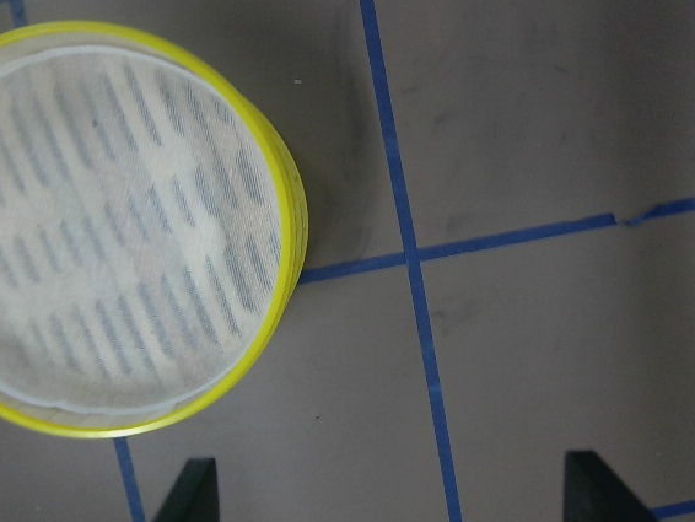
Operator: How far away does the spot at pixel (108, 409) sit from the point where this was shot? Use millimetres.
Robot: About 330 millimetres.
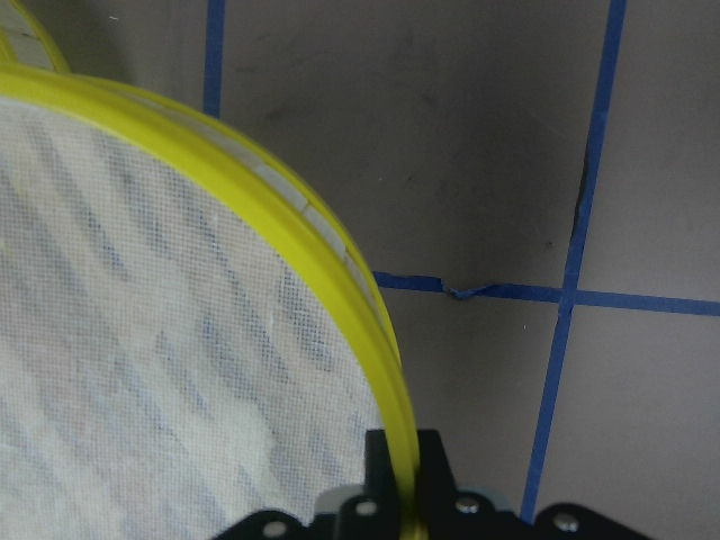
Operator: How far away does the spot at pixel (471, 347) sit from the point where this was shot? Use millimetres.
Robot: About 349 millimetres.
